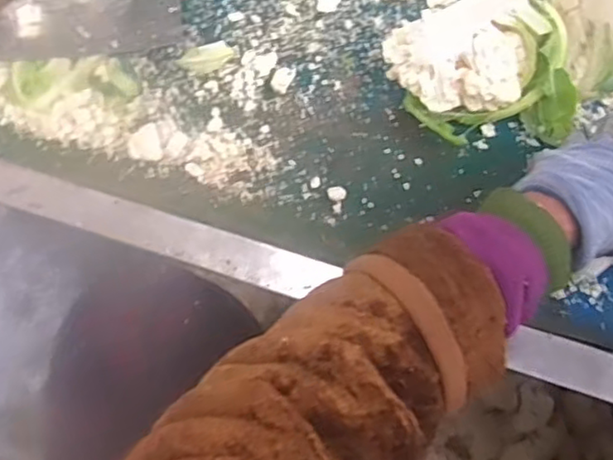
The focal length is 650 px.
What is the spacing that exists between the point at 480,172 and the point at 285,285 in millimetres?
189

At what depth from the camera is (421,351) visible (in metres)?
0.343

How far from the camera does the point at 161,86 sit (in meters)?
0.606

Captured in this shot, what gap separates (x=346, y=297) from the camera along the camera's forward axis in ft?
1.179

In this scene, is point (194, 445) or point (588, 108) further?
point (588, 108)

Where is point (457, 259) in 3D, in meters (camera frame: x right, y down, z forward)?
(0.086, 0.016, 0.361)

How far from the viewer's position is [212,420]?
0.306m

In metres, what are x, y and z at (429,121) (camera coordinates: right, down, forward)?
(0.105, -0.092, 0.534)

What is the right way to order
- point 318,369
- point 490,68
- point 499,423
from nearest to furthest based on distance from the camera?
1. point 318,369
2. point 490,68
3. point 499,423

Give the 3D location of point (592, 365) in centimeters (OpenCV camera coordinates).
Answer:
(19.3, 9.1, 42.7)

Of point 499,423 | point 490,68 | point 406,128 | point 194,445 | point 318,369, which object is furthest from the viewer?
point 499,423

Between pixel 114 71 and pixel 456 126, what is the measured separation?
0.309m

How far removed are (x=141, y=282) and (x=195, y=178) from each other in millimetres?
121

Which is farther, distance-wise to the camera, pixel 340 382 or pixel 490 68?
pixel 490 68

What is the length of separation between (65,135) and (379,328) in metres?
0.375

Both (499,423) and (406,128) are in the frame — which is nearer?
(406,128)

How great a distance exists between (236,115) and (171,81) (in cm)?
7.3

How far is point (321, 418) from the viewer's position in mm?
322

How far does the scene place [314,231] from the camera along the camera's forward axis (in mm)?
532

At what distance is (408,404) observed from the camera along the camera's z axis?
1.120 ft

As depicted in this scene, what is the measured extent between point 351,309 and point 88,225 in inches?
10.23

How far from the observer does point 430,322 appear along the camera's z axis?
34.5 centimetres

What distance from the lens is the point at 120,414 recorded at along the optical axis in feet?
1.505
